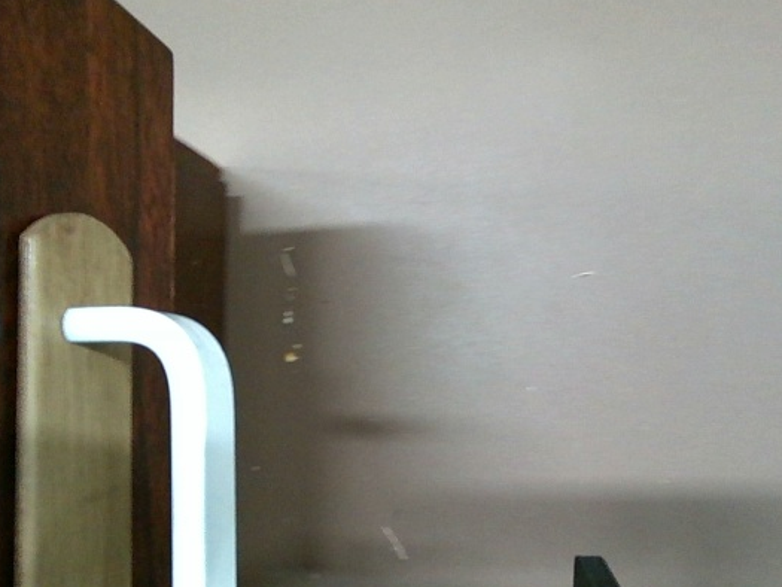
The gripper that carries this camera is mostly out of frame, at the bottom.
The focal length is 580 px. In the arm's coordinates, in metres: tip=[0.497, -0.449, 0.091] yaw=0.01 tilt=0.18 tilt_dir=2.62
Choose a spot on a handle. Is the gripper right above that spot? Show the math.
Handle: pixel (192, 359)
Spot straight below the gripper: (453, 490)
Gap right in the picture ≈ -0.029 m
Gap up in the picture ≈ 0.061 m
Picture right, in the arm's axes = (cos(yaw), sin(yaw)) = (cos(0.01), sin(0.01)) = (1.000, 0.010)
Picture up, in the arm's axes = (-sin(yaw), cos(yaw)) = (-0.010, 1.000)
Move = gap right * picture right + gap up * picture up = -0.029 * (1.000, 0.010) + 0.061 * (-0.010, 1.000) = (-0.030, 0.061) m
Goal = tip + move = (0.497, -0.449) + (-0.030, 0.061) = (0.467, -0.388) m
Distance to move = sqrt((-0.030)^2 + 0.061^2) = 0.068 m
Lined up (within 0.02 m)? 0.068 >= 0.02, so no
